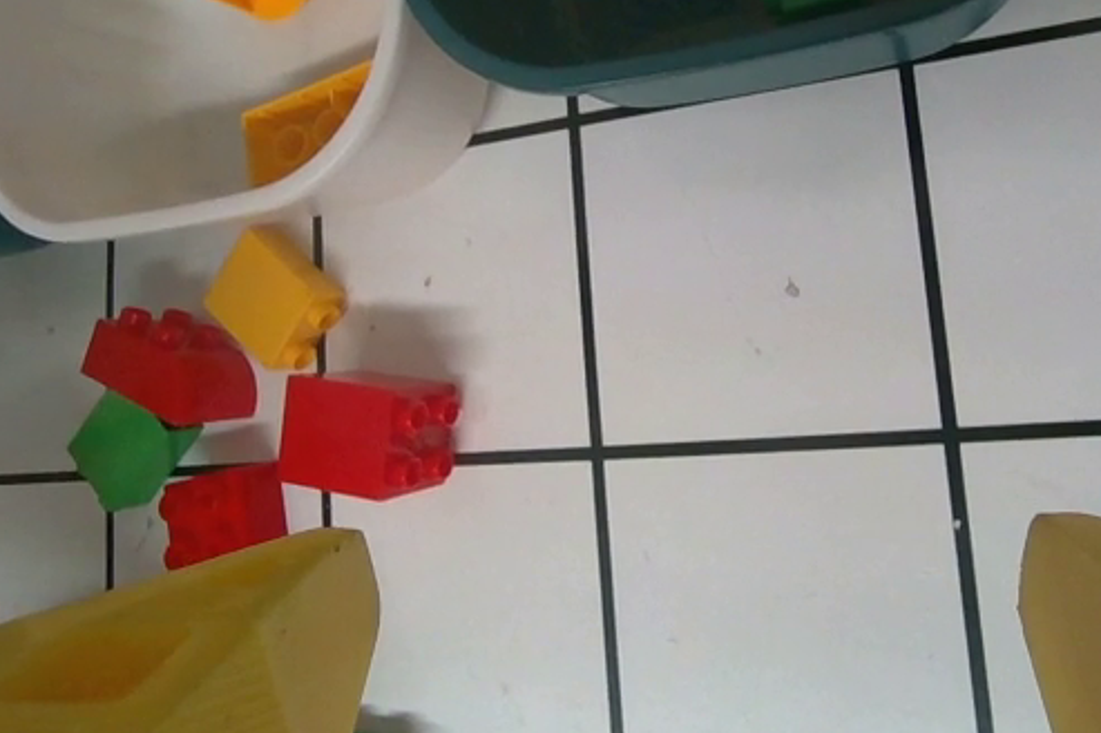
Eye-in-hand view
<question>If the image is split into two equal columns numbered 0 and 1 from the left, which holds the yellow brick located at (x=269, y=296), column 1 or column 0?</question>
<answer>column 0</answer>
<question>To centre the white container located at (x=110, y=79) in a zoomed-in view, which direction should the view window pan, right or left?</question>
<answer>left</answer>
